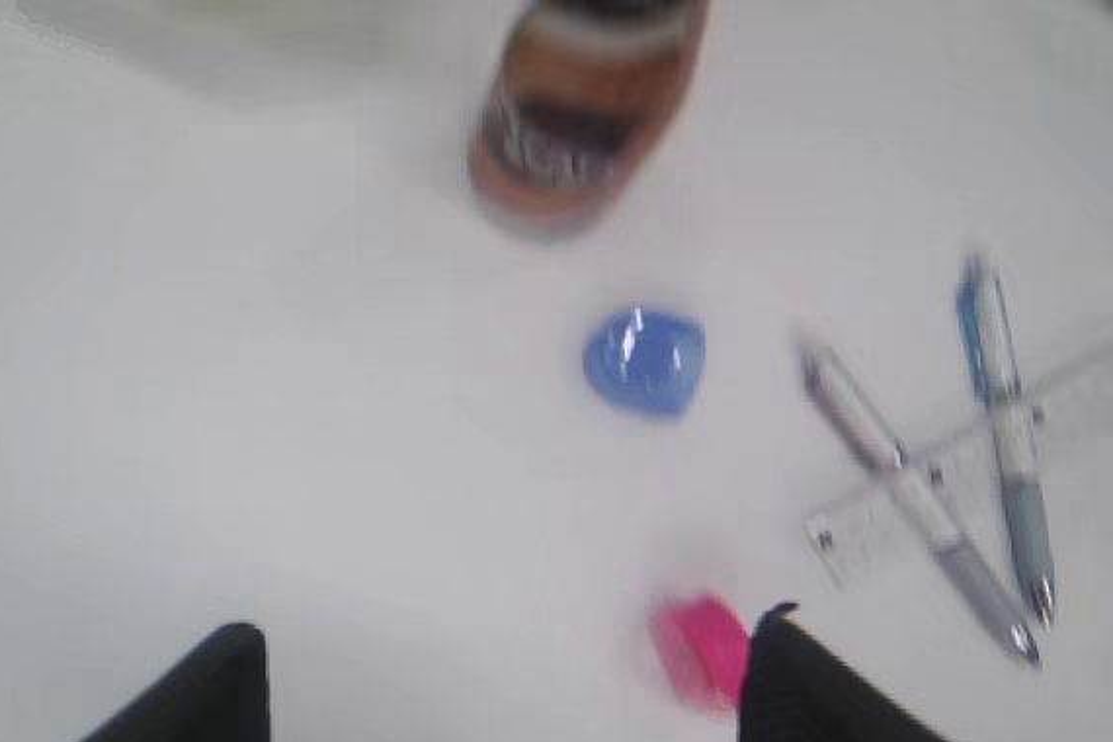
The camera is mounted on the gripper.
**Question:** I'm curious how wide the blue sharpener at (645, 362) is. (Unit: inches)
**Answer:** 1.6in wide.

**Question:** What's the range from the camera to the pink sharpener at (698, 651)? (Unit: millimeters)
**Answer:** That's 290mm.

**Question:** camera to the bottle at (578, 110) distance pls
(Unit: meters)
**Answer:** It's roughly 0.265m from the lens.

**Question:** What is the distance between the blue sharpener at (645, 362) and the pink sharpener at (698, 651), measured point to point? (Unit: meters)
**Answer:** That's roughly 0.097m.

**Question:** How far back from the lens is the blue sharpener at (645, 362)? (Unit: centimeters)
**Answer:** I'd say 32.5cm.

